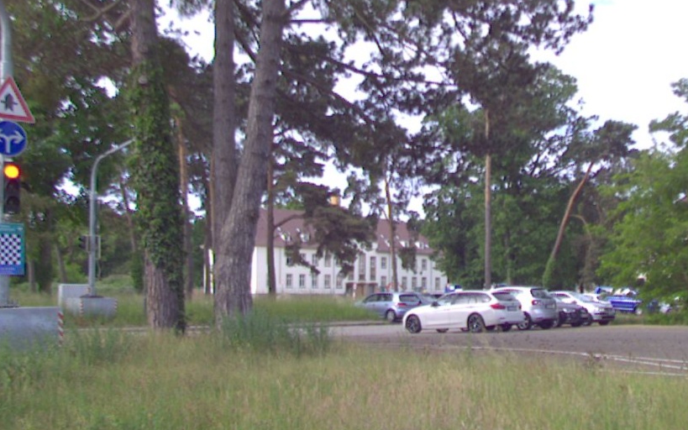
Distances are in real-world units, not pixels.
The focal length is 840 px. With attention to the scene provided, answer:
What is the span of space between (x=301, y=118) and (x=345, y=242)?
25.0 m

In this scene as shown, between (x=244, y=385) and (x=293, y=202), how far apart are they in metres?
35.3

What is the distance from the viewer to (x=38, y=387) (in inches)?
395

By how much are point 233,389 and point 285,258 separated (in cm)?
3908

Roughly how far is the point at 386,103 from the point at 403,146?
2.31 metres

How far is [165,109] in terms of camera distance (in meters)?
17.5

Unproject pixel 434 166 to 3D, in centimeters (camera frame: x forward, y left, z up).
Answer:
(2092, -231, 117)

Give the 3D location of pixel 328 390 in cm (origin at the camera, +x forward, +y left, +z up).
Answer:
(950, 17, -194)

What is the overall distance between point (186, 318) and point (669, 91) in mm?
22800

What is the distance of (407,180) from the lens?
22.2m

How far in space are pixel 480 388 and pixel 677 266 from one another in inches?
1056

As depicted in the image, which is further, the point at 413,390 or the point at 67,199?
the point at 67,199

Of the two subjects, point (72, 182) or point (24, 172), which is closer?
point (24, 172)

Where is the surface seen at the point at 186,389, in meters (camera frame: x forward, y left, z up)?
(9.86, 1.80, -1.97)

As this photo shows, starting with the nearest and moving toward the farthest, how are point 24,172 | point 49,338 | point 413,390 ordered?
point 413,390 < point 49,338 < point 24,172

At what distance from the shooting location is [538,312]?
29110mm

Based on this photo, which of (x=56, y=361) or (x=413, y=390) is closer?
(x=413, y=390)

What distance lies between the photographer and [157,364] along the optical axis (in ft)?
42.4

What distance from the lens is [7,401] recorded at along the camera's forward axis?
31.9 ft

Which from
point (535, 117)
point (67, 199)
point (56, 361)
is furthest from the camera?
point (67, 199)

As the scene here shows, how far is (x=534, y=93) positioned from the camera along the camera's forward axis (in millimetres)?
20003

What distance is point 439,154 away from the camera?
21183 mm

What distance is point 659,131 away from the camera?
32334 millimetres
